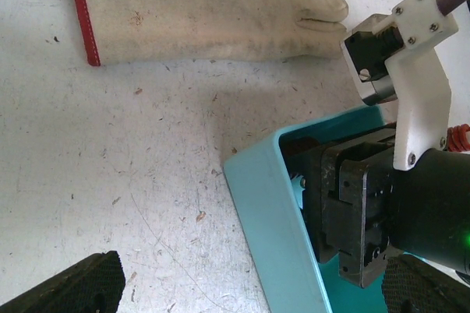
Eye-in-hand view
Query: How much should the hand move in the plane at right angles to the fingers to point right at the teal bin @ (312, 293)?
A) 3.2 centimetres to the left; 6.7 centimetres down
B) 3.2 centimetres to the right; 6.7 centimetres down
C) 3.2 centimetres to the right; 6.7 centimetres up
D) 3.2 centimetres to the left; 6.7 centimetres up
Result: B
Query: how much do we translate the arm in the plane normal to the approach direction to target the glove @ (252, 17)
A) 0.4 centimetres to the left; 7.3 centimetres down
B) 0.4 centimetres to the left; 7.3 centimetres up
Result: B
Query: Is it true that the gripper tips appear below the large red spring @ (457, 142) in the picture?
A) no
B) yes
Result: B
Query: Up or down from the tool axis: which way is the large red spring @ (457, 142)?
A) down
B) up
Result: A
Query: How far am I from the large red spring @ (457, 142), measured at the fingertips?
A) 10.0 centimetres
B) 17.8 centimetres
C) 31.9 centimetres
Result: C
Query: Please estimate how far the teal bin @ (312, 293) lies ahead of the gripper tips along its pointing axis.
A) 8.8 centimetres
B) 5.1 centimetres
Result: B
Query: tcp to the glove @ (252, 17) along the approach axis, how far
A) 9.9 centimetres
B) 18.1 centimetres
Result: B
